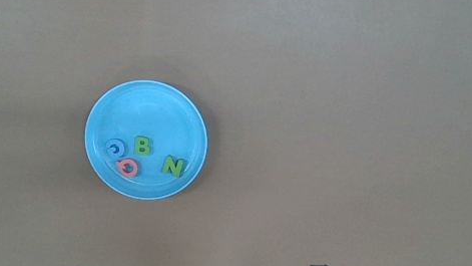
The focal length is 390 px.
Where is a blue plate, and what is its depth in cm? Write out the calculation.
Position in the image: (145, 133)
Edges: (85, 140), (206, 140)
Apparent size = 206 - 85 = 121 px
Actual size ≈ 19.7 cm
Depth = focal length * actual size / apparent size = 390 * 19.7 / 121 = 63.5 cm
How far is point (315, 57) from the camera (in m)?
0.62
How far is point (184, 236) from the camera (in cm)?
68.4
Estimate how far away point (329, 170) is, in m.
0.65
